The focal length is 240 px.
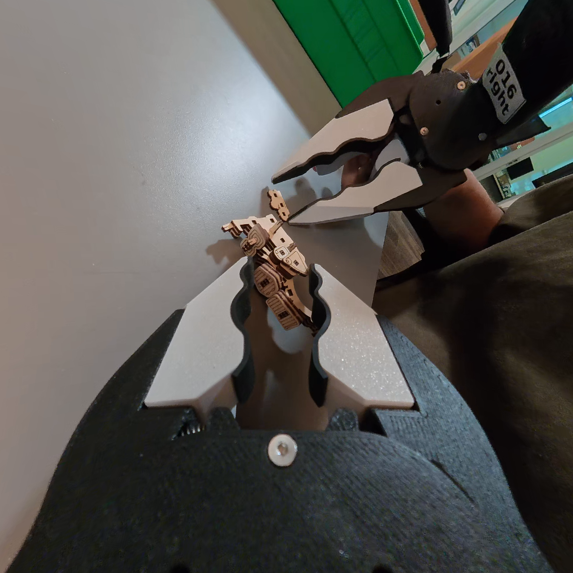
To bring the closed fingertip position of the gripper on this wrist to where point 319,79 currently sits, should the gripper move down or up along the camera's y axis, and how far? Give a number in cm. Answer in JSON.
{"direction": "up", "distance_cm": 26.4}

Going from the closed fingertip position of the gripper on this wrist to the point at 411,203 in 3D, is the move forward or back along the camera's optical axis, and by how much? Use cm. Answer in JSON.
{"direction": "forward", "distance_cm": 2.6}

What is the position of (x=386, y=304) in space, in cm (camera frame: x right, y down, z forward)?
(12.3, 2.2, 29.4)

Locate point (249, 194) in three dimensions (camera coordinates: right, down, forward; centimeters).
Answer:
(-2.7, -6.9, 17.9)

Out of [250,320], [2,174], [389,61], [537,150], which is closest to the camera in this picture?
[2,174]

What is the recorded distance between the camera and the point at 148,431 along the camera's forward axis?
57 mm

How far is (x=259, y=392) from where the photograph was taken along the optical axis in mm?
140

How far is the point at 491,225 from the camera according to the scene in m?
0.294

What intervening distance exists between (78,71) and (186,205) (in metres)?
0.079

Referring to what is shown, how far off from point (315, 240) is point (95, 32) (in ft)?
0.610

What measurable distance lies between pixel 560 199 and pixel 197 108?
1.177 feet

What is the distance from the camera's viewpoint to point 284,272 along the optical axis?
5.71 inches

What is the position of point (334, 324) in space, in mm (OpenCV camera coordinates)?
(18, 14, 88)

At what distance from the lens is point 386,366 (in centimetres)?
7.3

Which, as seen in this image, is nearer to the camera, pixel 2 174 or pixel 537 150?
pixel 2 174

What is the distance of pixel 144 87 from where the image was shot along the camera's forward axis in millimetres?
145

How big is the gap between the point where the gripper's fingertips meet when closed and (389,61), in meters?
0.317

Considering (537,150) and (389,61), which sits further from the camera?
(537,150)

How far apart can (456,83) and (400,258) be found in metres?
2.070

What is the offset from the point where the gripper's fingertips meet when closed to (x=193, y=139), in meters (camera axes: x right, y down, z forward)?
(-0.061, -0.083, 0.006)

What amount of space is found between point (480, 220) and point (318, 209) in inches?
9.47

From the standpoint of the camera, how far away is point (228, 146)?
17.8 centimetres

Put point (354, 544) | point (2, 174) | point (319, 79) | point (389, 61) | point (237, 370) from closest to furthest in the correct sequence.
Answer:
1. point (354, 544)
2. point (237, 370)
3. point (2, 174)
4. point (389, 61)
5. point (319, 79)

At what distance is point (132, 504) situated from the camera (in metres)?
0.043

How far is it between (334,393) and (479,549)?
38 mm

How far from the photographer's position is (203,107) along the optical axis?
173 mm

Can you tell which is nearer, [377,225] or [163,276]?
[163,276]
